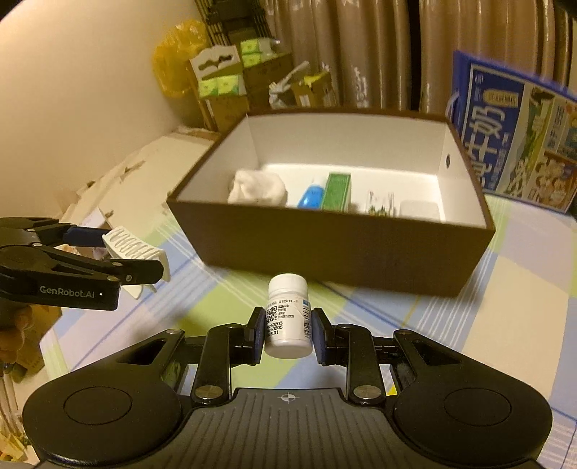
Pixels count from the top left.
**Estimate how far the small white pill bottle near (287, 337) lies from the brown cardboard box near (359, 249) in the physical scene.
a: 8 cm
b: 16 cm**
b

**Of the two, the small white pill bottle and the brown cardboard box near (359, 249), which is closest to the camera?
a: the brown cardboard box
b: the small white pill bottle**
b

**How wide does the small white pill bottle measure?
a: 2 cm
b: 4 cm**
a

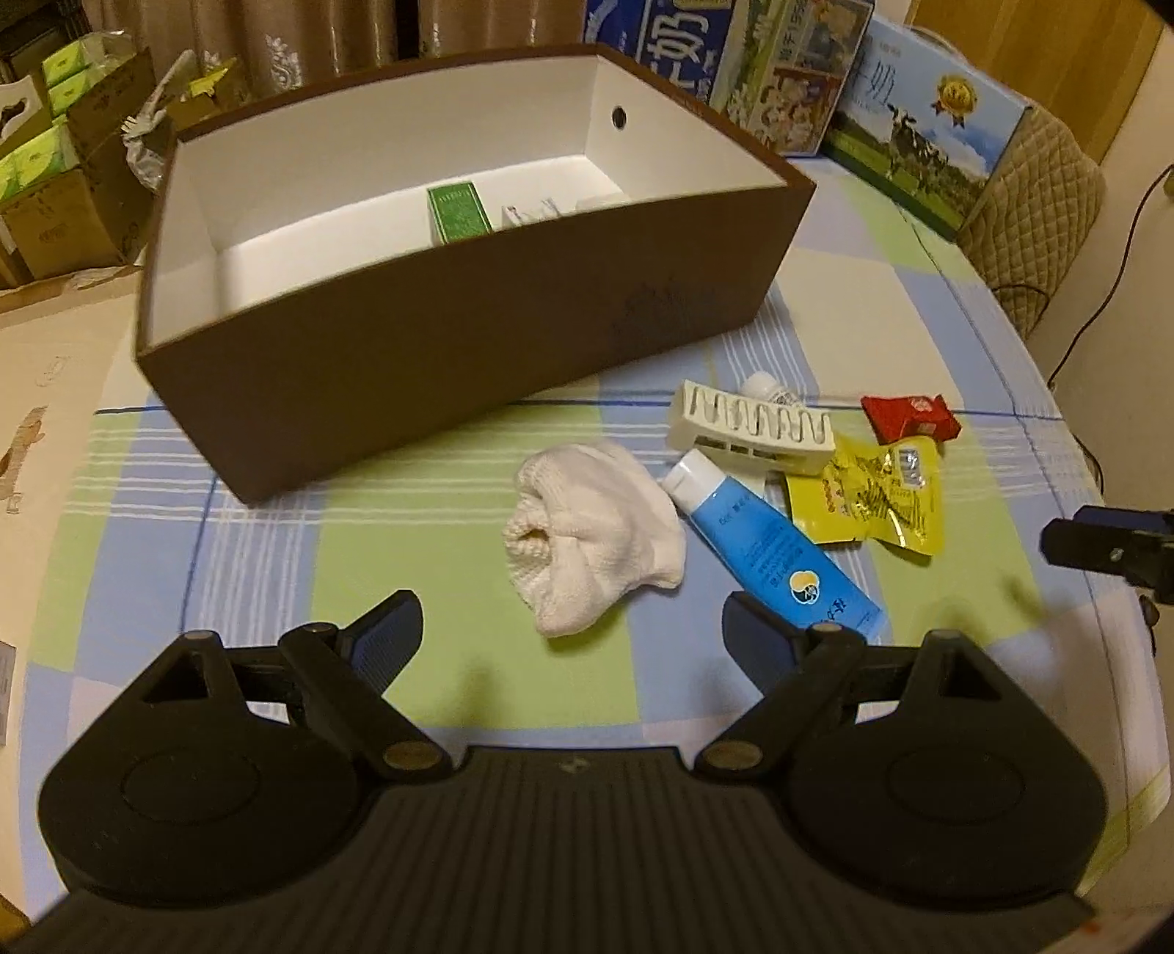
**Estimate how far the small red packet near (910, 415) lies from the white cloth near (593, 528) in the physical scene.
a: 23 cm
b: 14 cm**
a

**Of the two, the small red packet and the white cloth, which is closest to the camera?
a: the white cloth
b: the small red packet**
a

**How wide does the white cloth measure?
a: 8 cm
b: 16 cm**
a

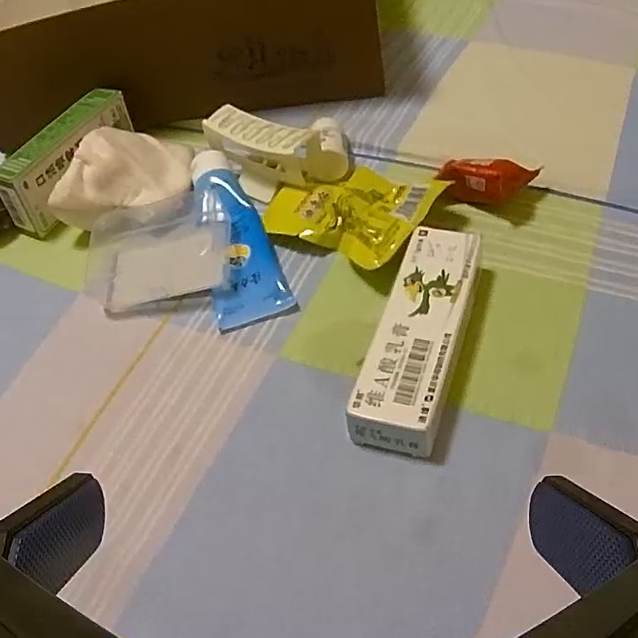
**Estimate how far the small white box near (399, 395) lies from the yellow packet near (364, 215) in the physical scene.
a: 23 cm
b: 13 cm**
b

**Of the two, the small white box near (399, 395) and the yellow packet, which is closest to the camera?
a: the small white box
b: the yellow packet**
a

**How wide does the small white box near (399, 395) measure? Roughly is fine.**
4 cm.

